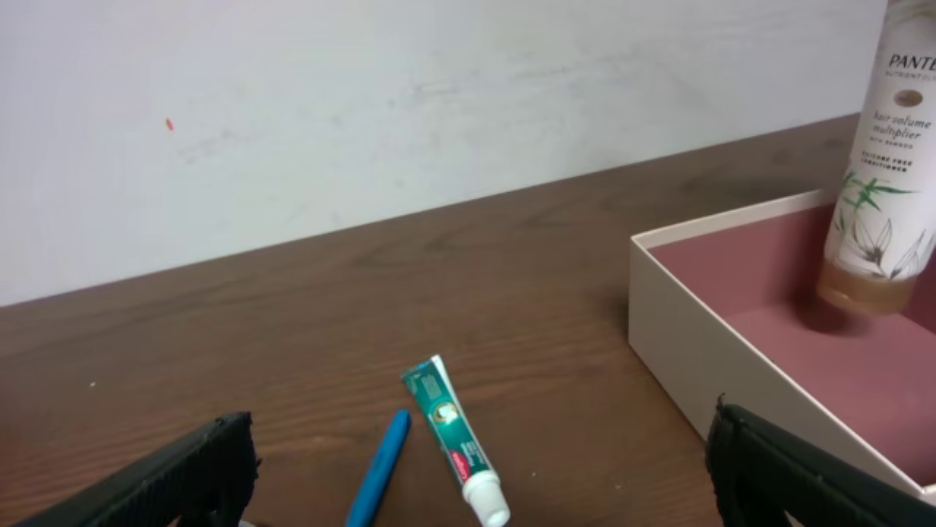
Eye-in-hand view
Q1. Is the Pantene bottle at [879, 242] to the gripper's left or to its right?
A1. Right, that's it.

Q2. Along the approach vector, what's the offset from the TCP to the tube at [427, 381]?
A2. Estimated 192 mm.

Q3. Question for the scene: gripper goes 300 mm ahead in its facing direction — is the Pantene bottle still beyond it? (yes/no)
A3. No.

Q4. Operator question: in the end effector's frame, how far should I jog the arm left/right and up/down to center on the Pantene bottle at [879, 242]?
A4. Move 241 mm to the right and 38 mm down.

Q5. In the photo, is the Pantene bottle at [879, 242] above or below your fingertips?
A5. The Pantene bottle at [879, 242] appears above the fingertips in the photo.

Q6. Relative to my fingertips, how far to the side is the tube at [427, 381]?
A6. About 30 mm to the left.

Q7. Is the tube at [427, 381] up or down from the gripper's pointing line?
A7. For pointing at the tube at [427, 381], the required vertical shift in the gripper's frame is down.

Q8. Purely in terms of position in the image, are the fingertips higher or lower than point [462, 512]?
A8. In the image, the fingertips appear higher than point [462, 512].

